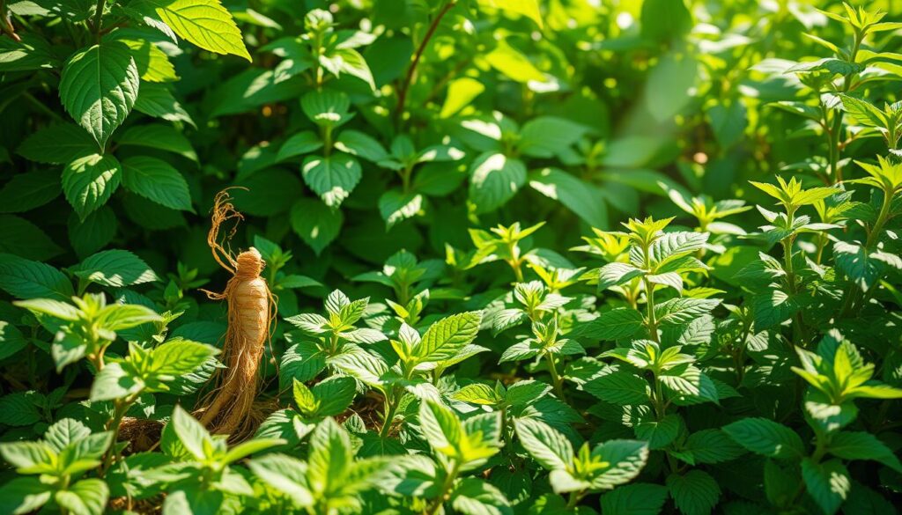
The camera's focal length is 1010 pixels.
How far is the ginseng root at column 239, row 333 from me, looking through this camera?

It's 816 millimetres away.

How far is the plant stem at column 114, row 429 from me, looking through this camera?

It's 721 millimetres away.

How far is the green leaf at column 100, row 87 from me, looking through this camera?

It's 820 millimetres away.

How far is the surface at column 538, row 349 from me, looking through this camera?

It's 807 millimetres away.

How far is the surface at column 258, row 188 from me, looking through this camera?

It's 1031 millimetres away.

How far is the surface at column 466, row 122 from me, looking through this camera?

It's 1078 millimetres away.

